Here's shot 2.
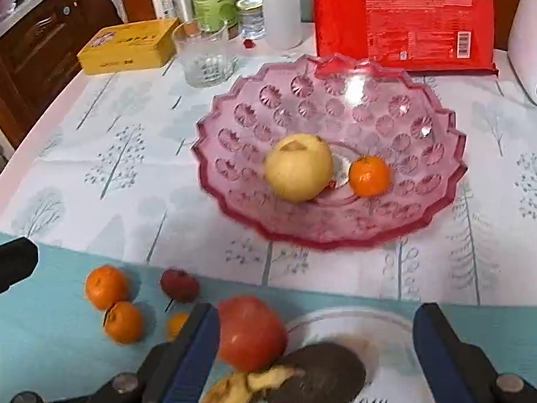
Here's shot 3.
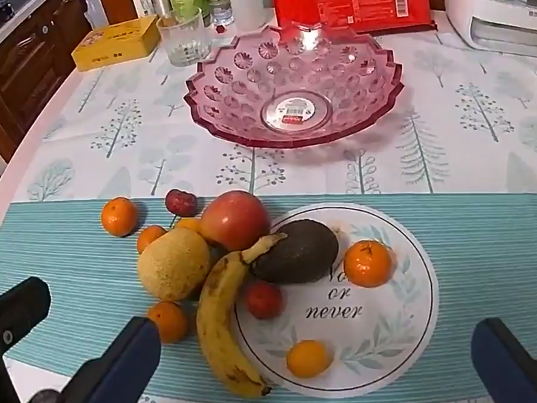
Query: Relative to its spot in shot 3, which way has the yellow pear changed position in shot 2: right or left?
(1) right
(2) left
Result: 1
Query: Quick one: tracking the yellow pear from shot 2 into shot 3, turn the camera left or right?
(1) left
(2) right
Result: 1
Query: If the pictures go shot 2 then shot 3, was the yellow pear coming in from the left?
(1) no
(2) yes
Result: 1
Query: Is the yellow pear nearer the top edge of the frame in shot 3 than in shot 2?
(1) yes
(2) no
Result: 2
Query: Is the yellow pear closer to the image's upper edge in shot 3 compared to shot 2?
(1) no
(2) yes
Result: 1
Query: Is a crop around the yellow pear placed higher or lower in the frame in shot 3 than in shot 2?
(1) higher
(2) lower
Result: 2
